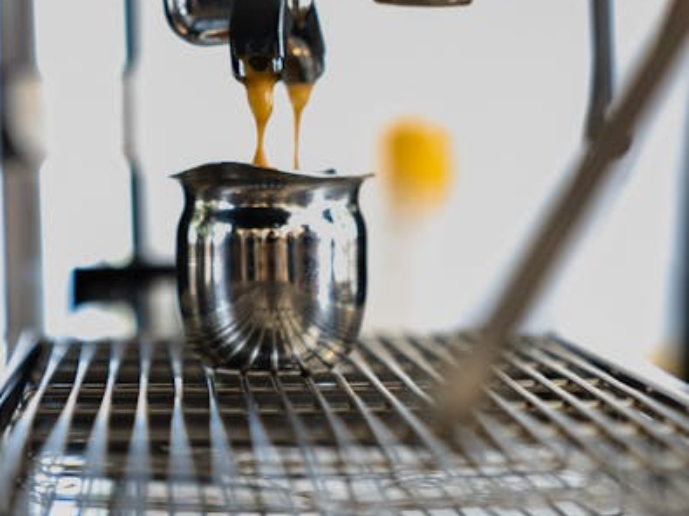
How far should the jaws open to grab the small metal pitcher? Measure in inches.
Probably around 2.2 in.
For this image, determine the depth of the small metal pitcher. Measure in inches.
Somewhere near 29.5 in.
